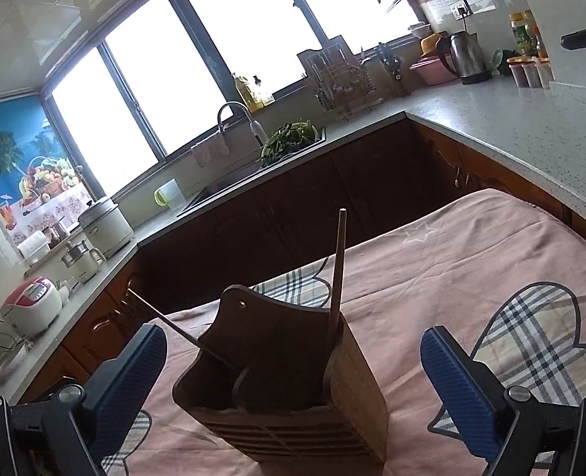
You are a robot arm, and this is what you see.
What's the z-distance of point x=25, y=167 from the camera, in metres? Answer in a sentence.
The range from the camera to point x=25, y=167 is 1.57m.
Compute the depth of point x=205, y=380 in camera coordinates. I need it in metres. Answer in a sentence.
From the viewpoint of this photo, point x=205, y=380 is 0.26m away.
Answer this for the image: point x=230, y=179 closer to the camera than point x=365, y=70? Write 1 for yes and 0 for no.
0
Is the camera more than 2.6m away from point x=461, y=28? Write 1 for yes and 0 for no.
0
How far back from the lens is point x=339, y=199, in metres? Answer in a sentence.
From where the picture was taken, point x=339, y=199 is about 1.33m away.
